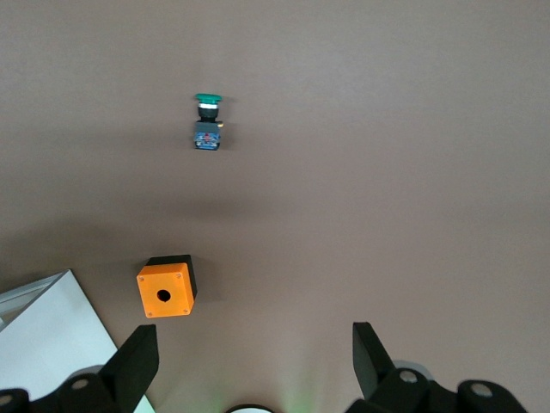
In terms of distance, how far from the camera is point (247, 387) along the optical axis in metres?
0.671

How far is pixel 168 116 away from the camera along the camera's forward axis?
50.0cm

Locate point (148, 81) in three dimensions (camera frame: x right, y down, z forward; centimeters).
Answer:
(-18.9, -18.5, 48.4)

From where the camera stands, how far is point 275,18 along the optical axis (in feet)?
1.516

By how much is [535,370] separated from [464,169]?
1.545 feet

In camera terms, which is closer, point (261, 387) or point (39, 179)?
point (39, 179)

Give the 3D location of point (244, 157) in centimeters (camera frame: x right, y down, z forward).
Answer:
(-5.1, -8.0, 52.2)

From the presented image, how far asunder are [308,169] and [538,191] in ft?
1.274

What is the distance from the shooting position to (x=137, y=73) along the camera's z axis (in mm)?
480

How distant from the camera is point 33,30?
460mm

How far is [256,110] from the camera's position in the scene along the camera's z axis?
50.0 cm

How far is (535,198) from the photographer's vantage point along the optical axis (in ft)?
1.820

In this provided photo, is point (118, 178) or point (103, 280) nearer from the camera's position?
point (118, 178)

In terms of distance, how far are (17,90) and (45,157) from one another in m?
0.101

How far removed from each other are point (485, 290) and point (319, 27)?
0.541m

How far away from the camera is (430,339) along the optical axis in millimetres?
642

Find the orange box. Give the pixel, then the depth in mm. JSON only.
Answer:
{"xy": [164, 290], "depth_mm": 532}

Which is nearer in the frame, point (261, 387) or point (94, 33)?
point (94, 33)
